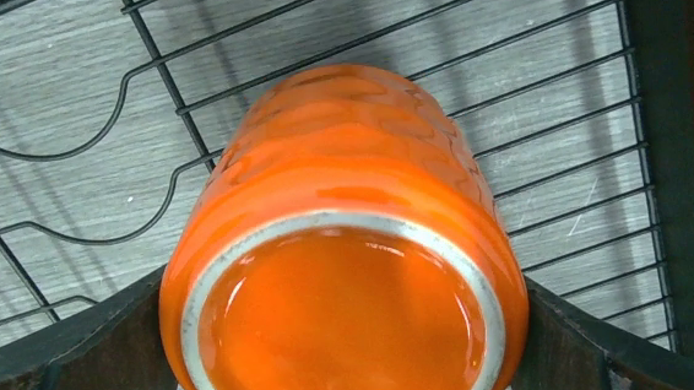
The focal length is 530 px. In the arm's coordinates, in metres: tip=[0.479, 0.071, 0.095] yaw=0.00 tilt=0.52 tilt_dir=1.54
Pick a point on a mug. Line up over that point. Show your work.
Mug: at (343, 279)
Where the gripper would land: (346, 278)
Error right in the picture ≈ -0.001 m
Error up in the picture ≈ 0.021 m
Picture right, in the arm's axes = (cos(yaw), sin(yaw)) = (cos(0.00), sin(0.00)) = (1.000, 0.000)
Picture up, in the arm's axes = (-sin(yaw), cos(yaw)) = (0.000, 1.000)
Move = error right × picture right + error up × picture up = -0.001 × (1.000, 0.000) + 0.021 × (0.000, 1.000) = (-0.001, 0.021) m
Goal = tip + move = (0.479, 0.071) + (-0.001, 0.021) = (0.478, 0.092) m
Distance to move = √((-0.001)² + 0.021²) = 0.021 m
Already lined up (within 0.02 m)? 0.021 ≥ 0.02, so no
